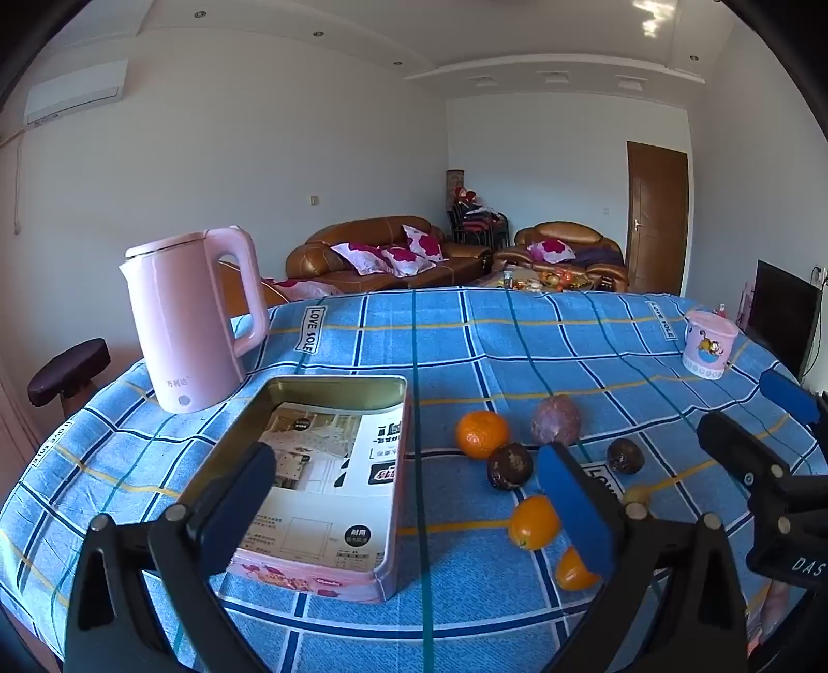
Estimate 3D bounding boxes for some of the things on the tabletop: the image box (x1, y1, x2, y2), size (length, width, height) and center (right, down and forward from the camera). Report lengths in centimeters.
1. dark brown round fruit: [487, 443, 533, 490]; [3.9, 2.8, 2.5]; [7.5, 10.4, 22.3] cm

